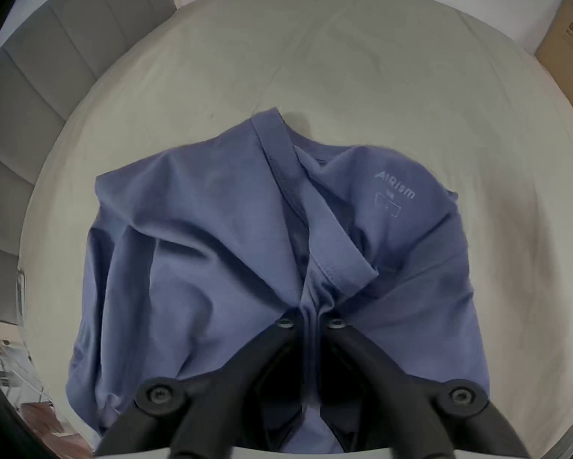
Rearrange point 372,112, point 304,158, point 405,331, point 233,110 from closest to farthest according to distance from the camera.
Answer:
point 405,331 → point 304,158 → point 372,112 → point 233,110

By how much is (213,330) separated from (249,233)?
0.076 m

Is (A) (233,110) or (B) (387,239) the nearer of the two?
(B) (387,239)

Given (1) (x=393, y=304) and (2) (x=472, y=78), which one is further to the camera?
(2) (x=472, y=78)

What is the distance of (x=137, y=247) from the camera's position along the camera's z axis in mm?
141

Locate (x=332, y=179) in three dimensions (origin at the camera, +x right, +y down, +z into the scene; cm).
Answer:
(2.7, -3.0, 12.0)

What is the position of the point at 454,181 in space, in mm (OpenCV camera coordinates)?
(126, -36, 121)

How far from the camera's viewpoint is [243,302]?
12.4 centimetres

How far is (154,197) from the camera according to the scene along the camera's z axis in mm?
135

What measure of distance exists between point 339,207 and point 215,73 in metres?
0.216

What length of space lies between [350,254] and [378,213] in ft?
0.099

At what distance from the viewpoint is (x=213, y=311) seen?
0.434ft

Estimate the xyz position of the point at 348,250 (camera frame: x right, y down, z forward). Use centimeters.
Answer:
(3.3, 1.1, 10.9)

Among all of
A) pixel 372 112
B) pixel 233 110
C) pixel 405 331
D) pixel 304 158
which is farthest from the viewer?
pixel 233 110

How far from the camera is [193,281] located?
0.134m

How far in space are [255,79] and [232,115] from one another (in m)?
0.055

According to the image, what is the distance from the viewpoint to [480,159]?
122 mm

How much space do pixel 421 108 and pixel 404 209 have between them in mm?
115

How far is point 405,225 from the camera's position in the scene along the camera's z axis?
0.368 feet

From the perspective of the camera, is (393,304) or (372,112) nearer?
(393,304)

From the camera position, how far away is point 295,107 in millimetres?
158

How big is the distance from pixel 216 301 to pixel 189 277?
0.025 metres

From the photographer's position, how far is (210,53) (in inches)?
8.50
